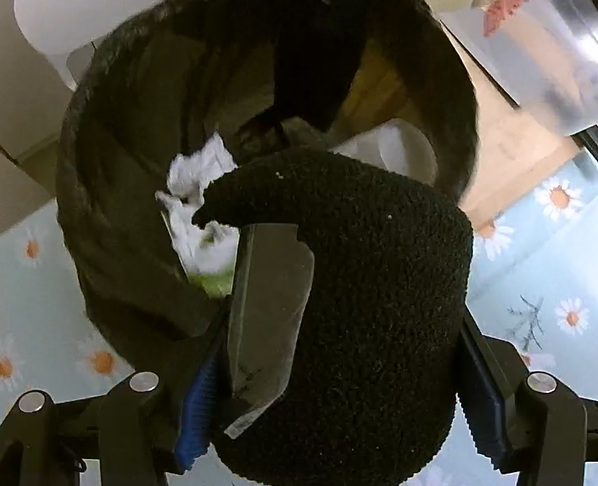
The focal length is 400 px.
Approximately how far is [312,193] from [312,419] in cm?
5.1

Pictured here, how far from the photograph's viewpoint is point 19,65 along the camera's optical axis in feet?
3.209

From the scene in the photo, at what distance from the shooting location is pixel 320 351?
86mm

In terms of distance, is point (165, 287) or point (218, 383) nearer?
point (218, 383)

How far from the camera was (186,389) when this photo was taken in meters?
0.076

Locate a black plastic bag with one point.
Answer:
(269, 143)

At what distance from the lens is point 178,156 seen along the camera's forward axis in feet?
1.082

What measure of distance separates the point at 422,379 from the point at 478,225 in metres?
0.303

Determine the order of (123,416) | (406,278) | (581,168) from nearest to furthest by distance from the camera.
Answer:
(123,416)
(406,278)
(581,168)

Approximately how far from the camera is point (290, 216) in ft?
0.286

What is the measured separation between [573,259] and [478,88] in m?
0.221

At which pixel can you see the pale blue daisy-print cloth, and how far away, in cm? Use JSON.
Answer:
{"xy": [590, 300], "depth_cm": 32.8}

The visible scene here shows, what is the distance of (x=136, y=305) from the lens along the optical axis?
16.1 centimetres

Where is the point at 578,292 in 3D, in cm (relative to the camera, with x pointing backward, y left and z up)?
(-33.2, -27.6, -5.6)

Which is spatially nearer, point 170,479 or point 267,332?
point 267,332

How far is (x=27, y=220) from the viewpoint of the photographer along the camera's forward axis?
1.269ft

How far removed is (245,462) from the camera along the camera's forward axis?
0.289 feet

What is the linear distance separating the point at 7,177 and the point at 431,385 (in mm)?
1091

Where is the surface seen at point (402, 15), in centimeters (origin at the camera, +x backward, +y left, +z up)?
(-22.4, -6.4, 14.6)
